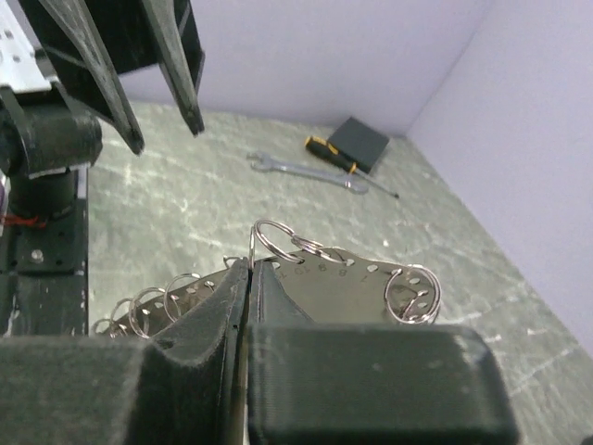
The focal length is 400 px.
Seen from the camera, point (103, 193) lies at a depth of 20 inches.
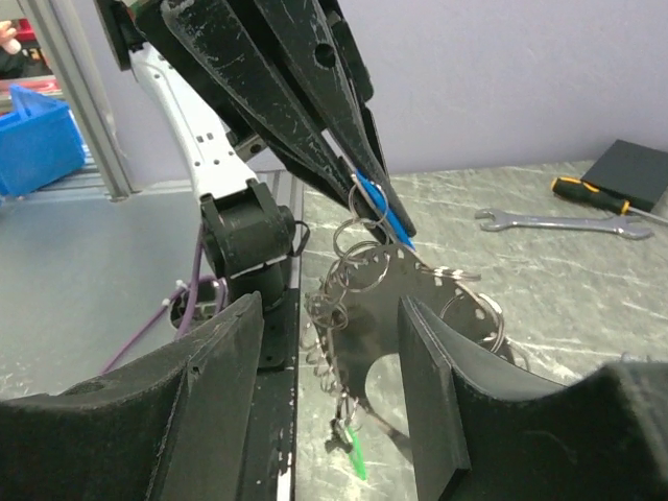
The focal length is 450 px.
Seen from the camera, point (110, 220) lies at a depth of 27 inches.
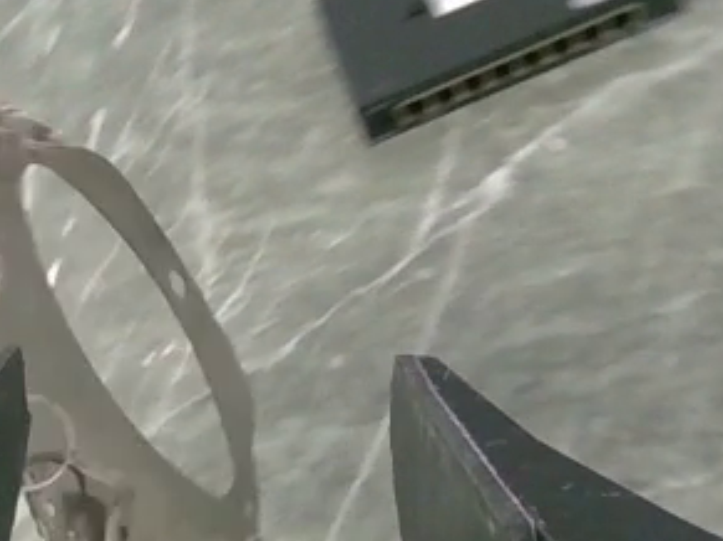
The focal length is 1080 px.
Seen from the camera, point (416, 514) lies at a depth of 5 inches.
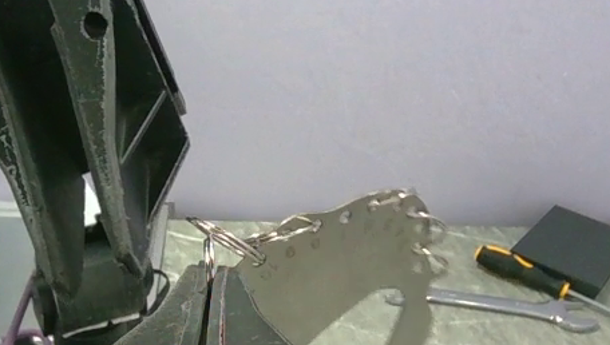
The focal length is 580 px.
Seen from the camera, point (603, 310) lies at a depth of 26 inches.
